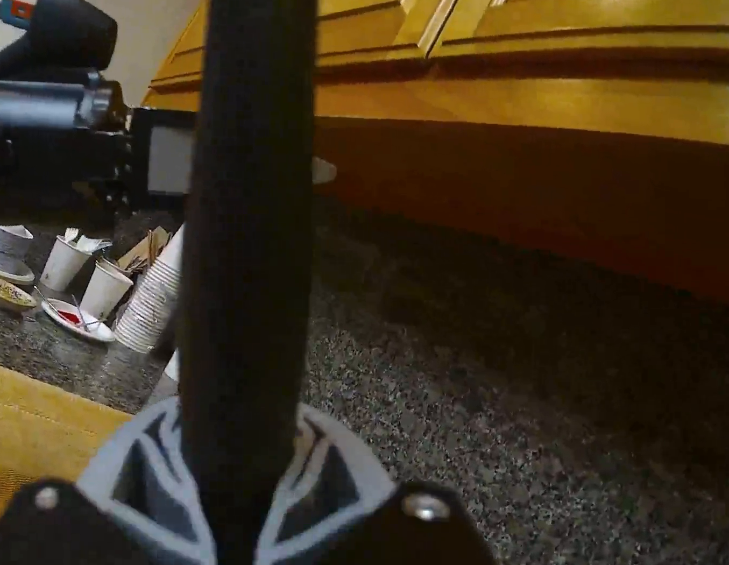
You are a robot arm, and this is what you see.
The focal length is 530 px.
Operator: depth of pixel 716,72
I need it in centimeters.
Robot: About 34.0 cm from the camera.
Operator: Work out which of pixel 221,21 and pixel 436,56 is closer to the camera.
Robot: That would be pixel 221,21.
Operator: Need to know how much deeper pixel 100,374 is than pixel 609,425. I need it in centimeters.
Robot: My estimate is 17.6 cm.
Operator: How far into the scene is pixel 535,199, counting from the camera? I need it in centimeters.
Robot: The depth is 55.5 cm.
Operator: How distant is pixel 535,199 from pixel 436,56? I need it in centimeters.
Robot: My estimate is 17.4 cm.
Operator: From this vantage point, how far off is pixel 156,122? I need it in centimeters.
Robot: 17.9 cm, roughly.
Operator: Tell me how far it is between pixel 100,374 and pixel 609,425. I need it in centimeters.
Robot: I get 67.0 cm.
